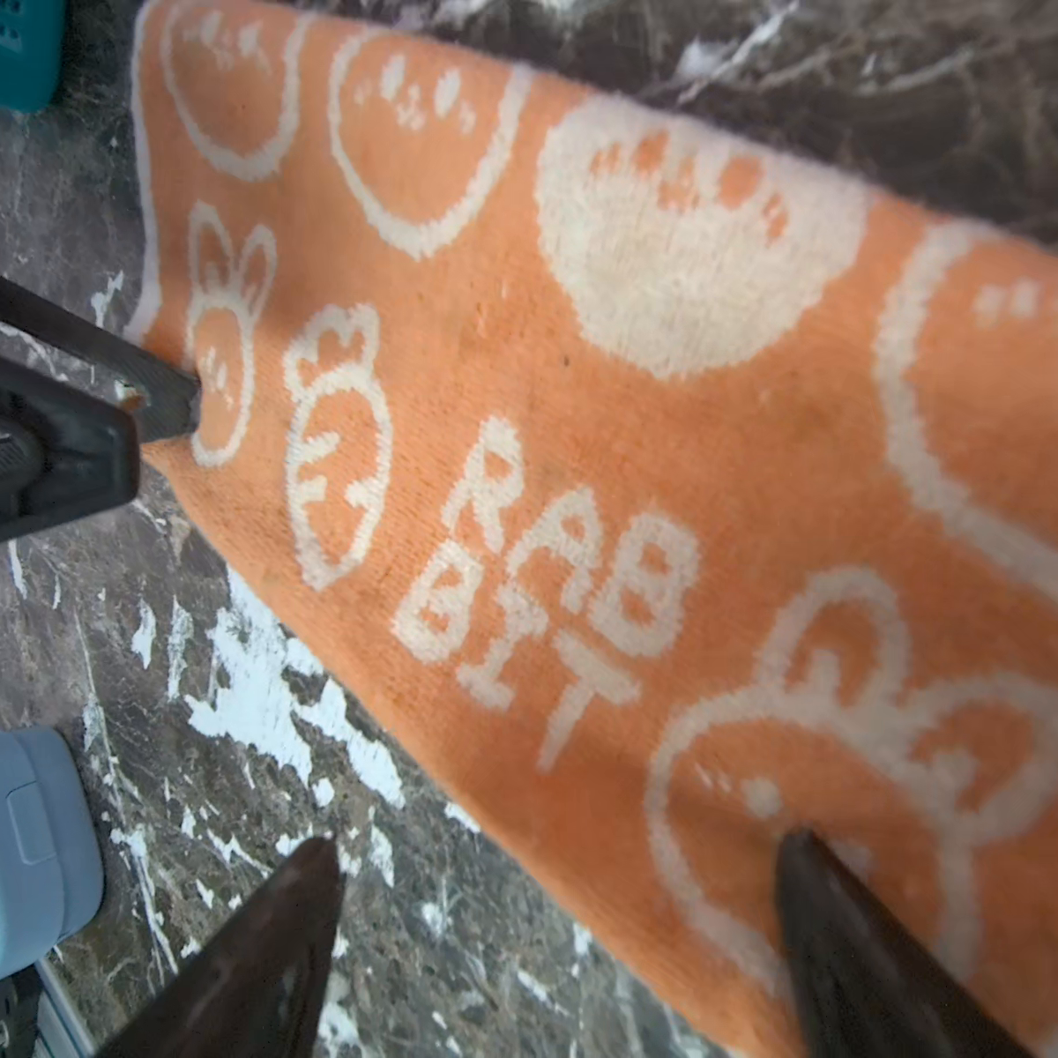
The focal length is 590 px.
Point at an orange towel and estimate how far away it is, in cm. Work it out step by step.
Pixel: (762, 509)
Edges: (607, 944), (871, 188)
Size in the image = sqrt((871 - 607)**2 + (944 - 188)**2) = 801 px
True size ~ 12.5 cm
Distance from the camera = focal length * true size / size in the image = 590 * 12.5 / 801 = 9.2 cm
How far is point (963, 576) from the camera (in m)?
0.082
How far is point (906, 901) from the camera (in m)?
0.086
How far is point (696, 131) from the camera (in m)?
0.097
